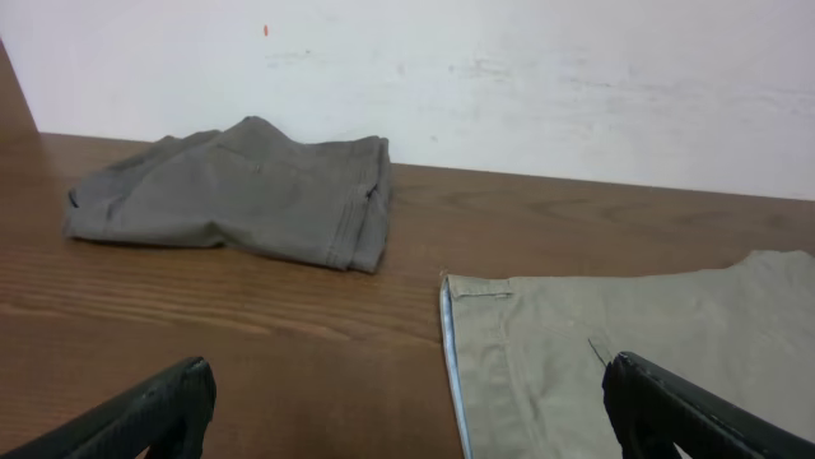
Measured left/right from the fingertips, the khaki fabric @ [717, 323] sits 275 mm to the right.
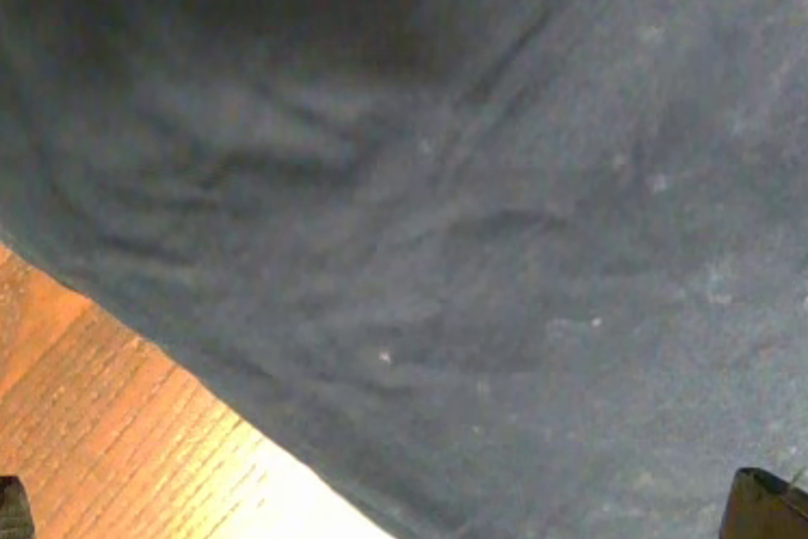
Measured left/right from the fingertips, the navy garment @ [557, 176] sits 47 mm to the right.
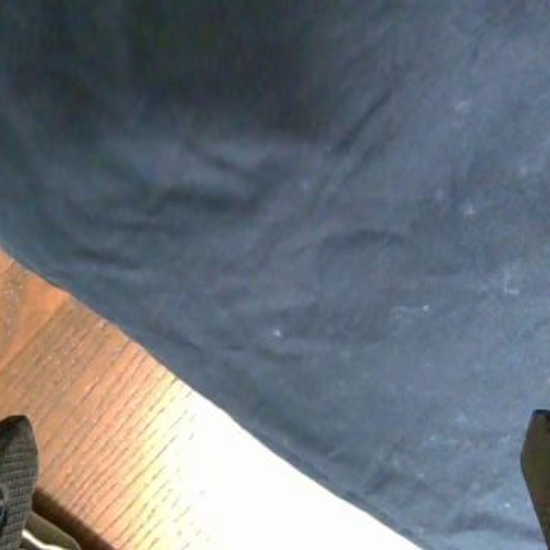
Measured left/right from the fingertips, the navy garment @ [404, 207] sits 46 mm to the right.
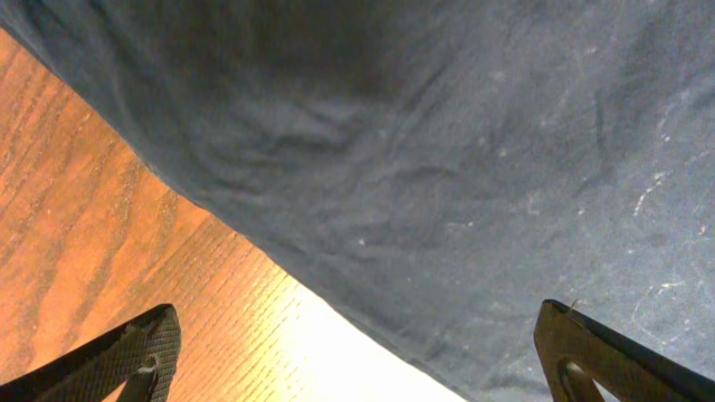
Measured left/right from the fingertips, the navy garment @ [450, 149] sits 47 mm to the right.
